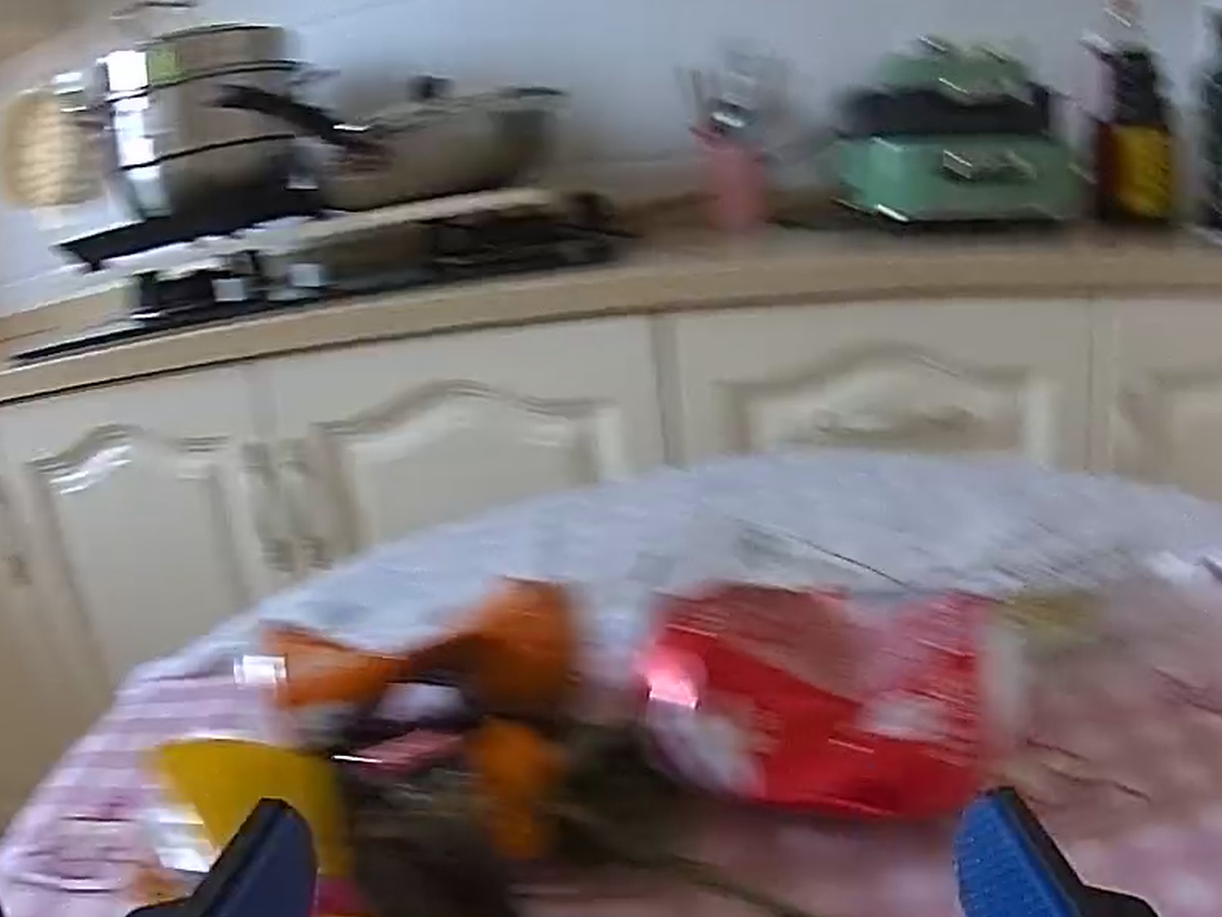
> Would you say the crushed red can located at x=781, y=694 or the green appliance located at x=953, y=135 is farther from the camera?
The green appliance.
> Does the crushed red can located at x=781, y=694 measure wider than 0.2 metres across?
No.
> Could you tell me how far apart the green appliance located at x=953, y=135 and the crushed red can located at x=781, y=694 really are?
79.7 centimetres.
